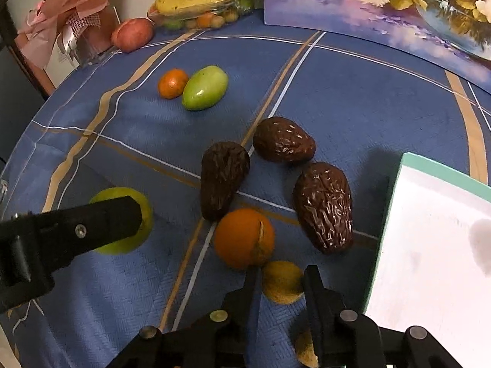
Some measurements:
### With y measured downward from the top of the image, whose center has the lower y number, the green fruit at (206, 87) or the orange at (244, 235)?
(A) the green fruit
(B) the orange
A

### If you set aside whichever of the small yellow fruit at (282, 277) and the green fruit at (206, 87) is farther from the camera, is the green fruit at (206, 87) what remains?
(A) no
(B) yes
A

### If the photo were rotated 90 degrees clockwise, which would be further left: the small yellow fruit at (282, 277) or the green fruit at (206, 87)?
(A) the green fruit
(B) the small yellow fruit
B

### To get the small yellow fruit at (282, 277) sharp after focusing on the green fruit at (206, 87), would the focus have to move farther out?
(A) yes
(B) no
B

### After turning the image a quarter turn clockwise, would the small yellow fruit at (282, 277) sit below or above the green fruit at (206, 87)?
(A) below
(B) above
A

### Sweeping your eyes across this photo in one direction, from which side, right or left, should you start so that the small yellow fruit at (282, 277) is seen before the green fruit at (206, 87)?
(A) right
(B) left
A

